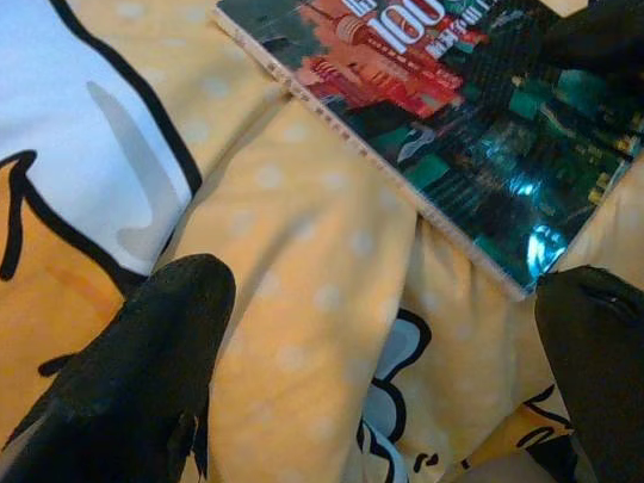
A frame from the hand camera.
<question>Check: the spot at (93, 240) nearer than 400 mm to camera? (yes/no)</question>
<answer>Yes.</answer>
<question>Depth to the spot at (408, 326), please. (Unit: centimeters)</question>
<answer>About 24.7 cm.</answer>
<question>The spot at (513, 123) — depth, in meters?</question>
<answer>I'd estimate 0.250 m.</answer>
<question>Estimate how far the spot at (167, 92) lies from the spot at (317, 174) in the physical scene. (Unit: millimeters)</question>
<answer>About 74 mm apart.</answer>
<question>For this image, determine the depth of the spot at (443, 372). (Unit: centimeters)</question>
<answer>About 26.6 cm.</answer>
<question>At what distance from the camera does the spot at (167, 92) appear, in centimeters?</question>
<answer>I'd say 21.5 cm.</answer>
